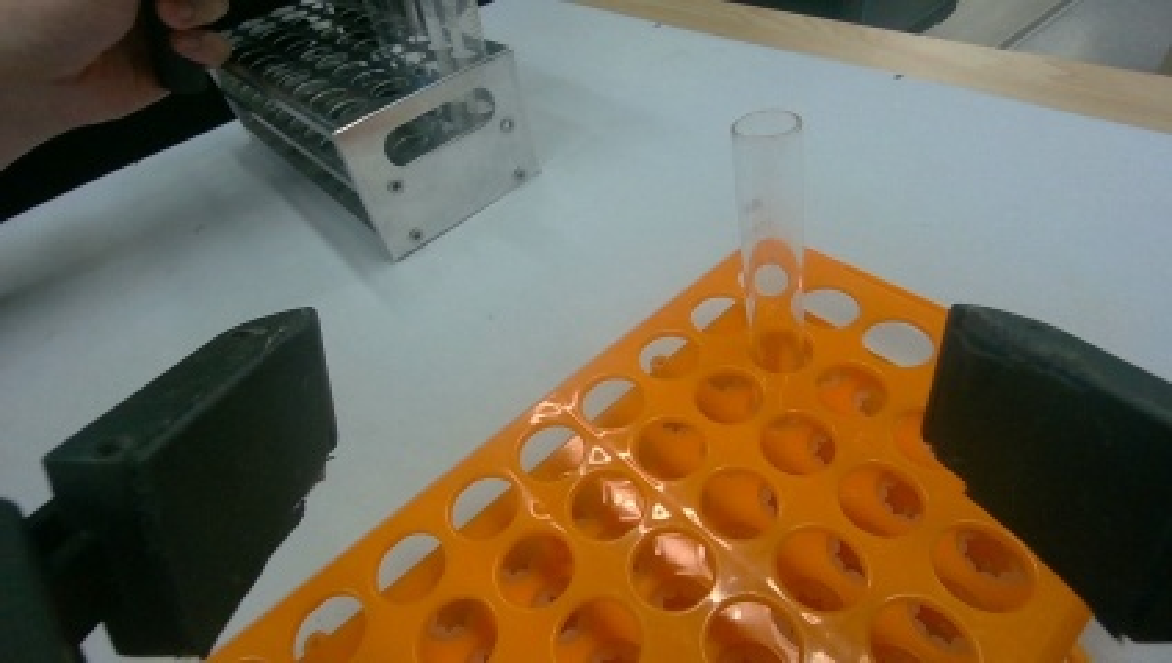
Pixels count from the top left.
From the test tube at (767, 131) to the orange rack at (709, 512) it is 8.8cm.
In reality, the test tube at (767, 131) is 1.4cm wide.
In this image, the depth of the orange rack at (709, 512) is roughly 14.4cm.
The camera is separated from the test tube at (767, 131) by 12.9cm.
